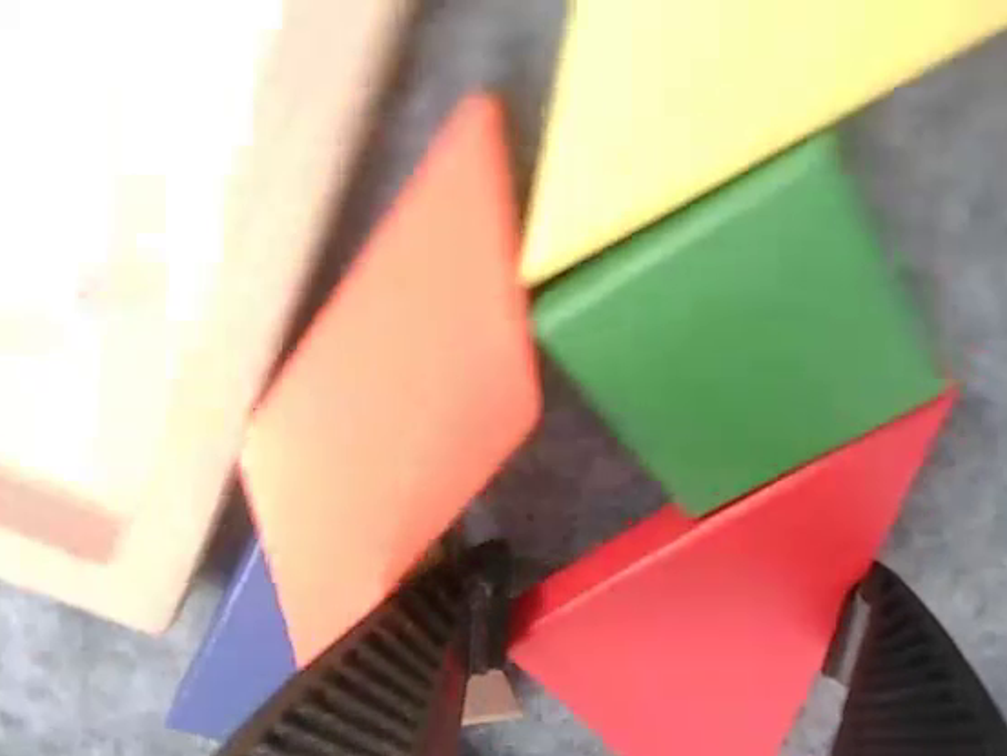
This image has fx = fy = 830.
The width across the green square works out to 0.03 metres.
The distance separating the green square @ <736, 347> and the red triangle @ <722, 667> is roughly 0.05 metres.
In camera coordinates, the yellow triangle @ <756, 93> has a depth of 0.07 metres.
